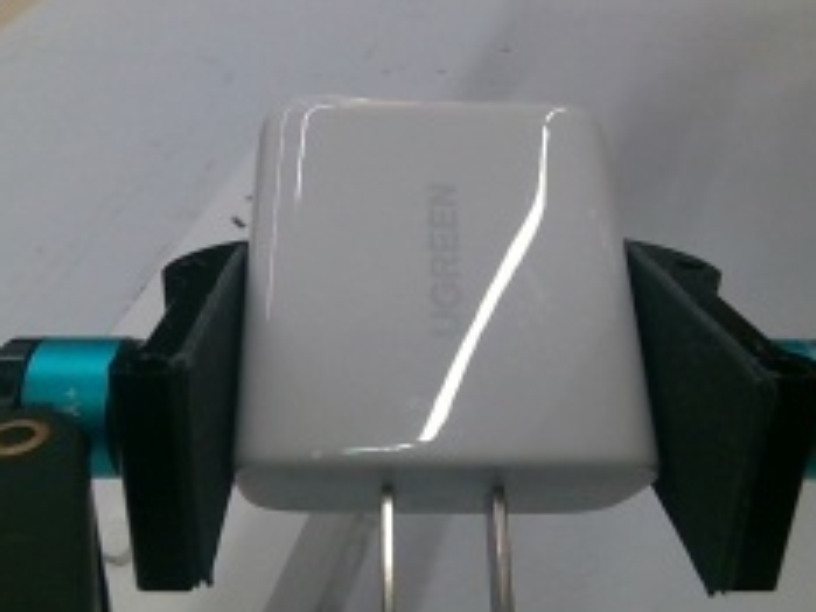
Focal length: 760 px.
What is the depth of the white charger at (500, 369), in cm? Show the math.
Physical size ≈ 5.0 cm
Endpoints: (243, 360), (642, 375)
Apparent size = √((642 − 243)² + (375 − 360)²) = 399 px
Depth = focal length × physical size ÷ apparent size = 760 × 5.0 ÷ 399 = 9.5 cm
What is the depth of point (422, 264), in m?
0.100
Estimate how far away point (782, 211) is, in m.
0.263
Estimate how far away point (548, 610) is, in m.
0.181
